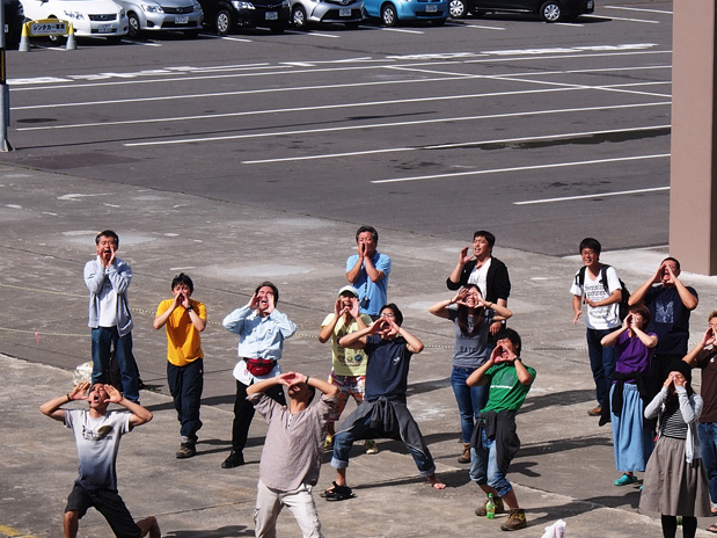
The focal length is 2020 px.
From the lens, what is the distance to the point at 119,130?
34215mm

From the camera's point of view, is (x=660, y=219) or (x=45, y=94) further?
(x=45, y=94)

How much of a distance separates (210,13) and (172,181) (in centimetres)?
2038

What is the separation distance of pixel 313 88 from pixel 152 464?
2458cm

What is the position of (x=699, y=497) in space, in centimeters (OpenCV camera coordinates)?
(211, 142, 1242)

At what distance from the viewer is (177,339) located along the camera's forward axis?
15.3 meters

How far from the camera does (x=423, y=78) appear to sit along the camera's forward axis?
40680 mm

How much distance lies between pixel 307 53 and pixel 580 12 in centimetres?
977

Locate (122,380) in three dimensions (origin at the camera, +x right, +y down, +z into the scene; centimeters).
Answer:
(-193, 92, 1669)

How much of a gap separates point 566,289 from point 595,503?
773cm

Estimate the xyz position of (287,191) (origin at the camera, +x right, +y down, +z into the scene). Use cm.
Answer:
(-98, -107, 2823)

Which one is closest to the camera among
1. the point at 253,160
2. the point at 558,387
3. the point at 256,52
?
the point at 558,387

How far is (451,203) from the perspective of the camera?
27172 millimetres

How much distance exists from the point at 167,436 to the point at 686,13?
939 centimetres

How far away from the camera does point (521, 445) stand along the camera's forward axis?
51.6ft

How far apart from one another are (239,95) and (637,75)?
8.30 meters

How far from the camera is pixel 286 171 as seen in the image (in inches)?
1184

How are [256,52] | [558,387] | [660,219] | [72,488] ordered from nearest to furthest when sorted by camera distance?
[72,488]
[558,387]
[660,219]
[256,52]

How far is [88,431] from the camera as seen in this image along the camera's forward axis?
12.6m

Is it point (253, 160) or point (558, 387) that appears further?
point (253, 160)

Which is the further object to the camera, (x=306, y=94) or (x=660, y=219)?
(x=306, y=94)

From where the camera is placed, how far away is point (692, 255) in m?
22.7

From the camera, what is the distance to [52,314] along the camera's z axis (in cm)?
2037
